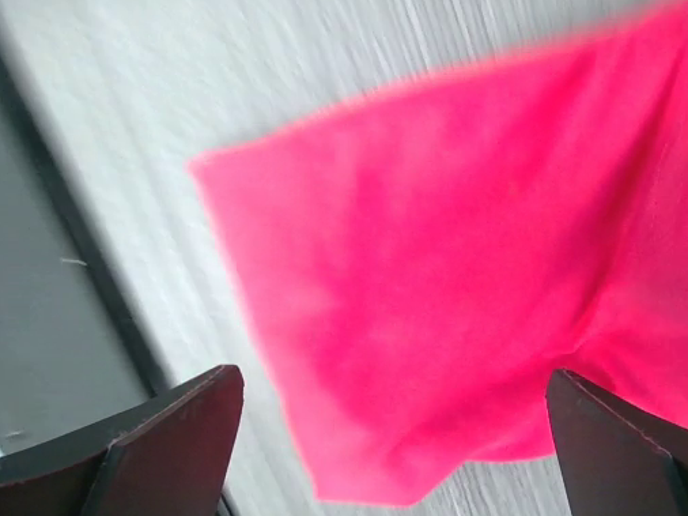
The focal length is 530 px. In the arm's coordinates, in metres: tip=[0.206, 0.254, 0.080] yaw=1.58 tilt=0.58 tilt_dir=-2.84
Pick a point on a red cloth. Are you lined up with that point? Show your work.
Red cloth: at (600, 206)
Spot straight below the gripper: (423, 310)
Gap right in the picture: about 0.059 m
Gap up in the picture: about 0.042 m
Picture right, in the arm's axes = (cos(yaw), sin(yaw)) = (cos(1.58), sin(1.58)) = (-0.009, 1.000)
Picture up, in the arm's axes = (-sin(yaw), cos(yaw)) = (-1.000, -0.009)
Move = gap right * picture right + gap up * picture up = 0.059 * (-0.009, 1.000) + 0.042 * (-1.000, -0.009) = (-0.043, 0.059) m
Target = tip + move = (0.206, 0.254) + (-0.043, 0.059) = (0.163, 0.313) m
Distance to move = sqrt((-0.043)^2 + 0.059^2) = 0.073 m
Lined up (within 0.02 m)? 0.073 >= 0.02, so no
